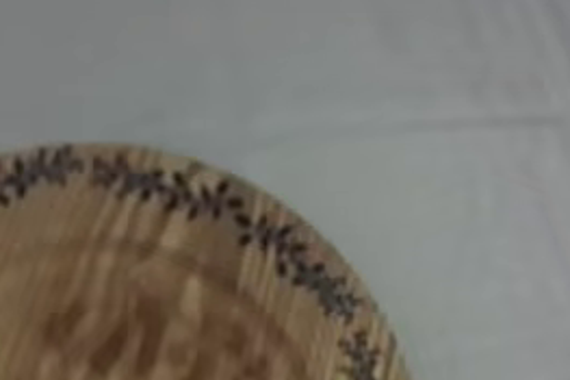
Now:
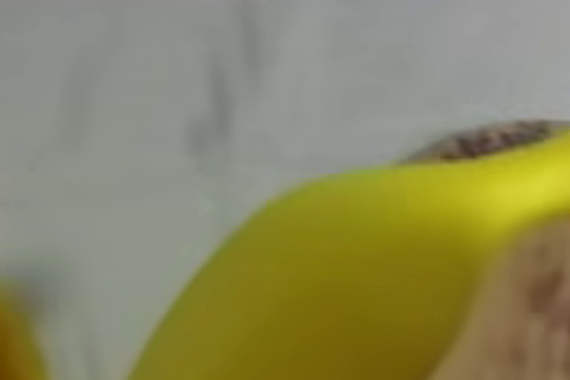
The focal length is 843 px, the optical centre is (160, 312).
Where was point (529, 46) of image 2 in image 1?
[67, 65]
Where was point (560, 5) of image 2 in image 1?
[113, 18]
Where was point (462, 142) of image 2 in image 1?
out of view
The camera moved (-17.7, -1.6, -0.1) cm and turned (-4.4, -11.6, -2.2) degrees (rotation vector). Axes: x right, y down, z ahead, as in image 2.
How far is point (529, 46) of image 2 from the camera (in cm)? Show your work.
In image 1: (67, 65)
Lens distortion: too large to triangulate
Depth: about 45.5 cm
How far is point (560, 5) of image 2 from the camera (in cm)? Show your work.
In image 1: (113, 18)
Lens distortion: too large to triangulate
Depth: about 46.0 cm
